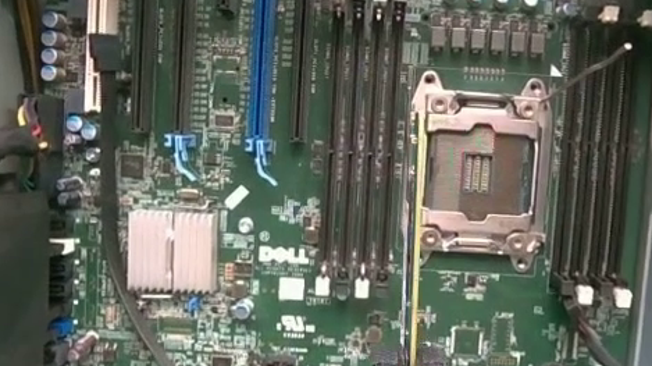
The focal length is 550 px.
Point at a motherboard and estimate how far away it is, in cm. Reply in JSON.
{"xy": [357, 176], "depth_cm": 29.1}
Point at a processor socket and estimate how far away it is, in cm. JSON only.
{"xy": [484, 201], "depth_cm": 29.1}
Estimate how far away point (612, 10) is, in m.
0.270
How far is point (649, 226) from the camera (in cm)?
29.0
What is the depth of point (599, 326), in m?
0.301
